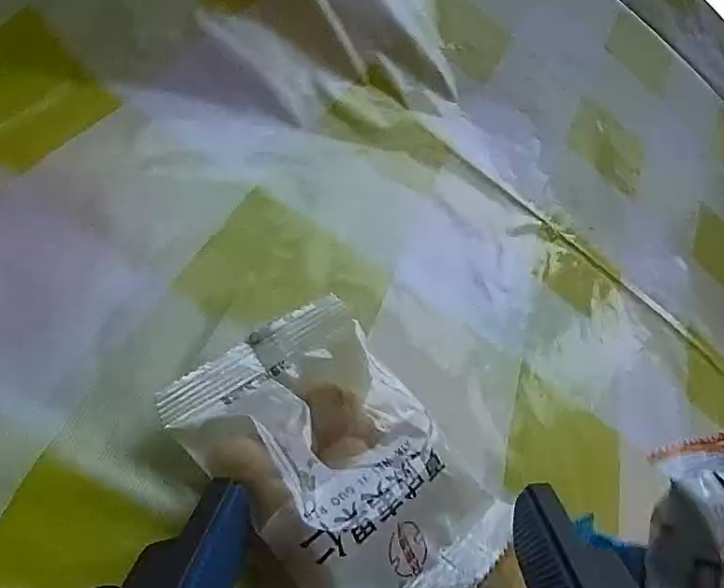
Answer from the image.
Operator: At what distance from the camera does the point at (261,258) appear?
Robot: 17 centimetres
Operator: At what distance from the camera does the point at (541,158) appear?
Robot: 30 centimetres
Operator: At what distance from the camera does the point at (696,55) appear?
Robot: 39 centimetres
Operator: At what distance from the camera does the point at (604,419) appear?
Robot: 21 centimetres
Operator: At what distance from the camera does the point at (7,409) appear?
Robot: 11 centimetres
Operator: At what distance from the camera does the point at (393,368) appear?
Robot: 17 centimetres
